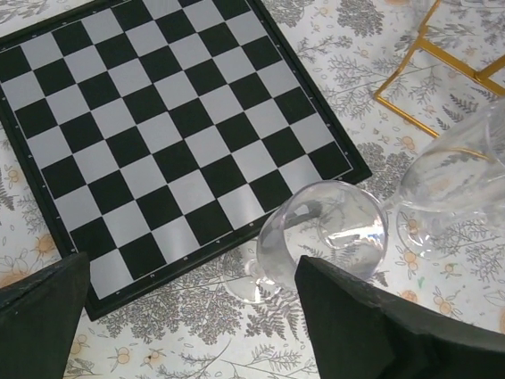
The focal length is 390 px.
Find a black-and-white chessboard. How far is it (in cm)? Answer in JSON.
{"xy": [171, 125], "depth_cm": 39.7}
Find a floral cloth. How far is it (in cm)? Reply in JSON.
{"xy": [193, 360], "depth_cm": 36.8}
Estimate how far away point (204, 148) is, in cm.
39.3
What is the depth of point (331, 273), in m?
0.118
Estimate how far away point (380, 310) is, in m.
0.088
